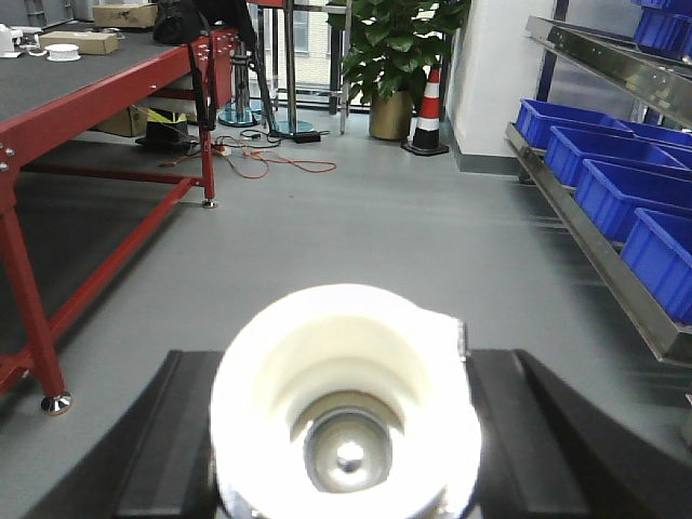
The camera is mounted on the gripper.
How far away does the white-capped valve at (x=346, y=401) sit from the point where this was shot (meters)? 0.11m
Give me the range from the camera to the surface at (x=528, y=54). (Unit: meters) 2.75m
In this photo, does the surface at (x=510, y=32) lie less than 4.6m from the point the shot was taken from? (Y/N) Y
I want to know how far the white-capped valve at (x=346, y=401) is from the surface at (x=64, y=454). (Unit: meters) 1.53m
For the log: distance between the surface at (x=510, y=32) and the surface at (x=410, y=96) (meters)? 0.76m
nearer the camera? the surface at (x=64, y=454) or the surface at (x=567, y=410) the surface at (x=567, y=410)
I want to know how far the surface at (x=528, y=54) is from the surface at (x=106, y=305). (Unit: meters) 2.30m
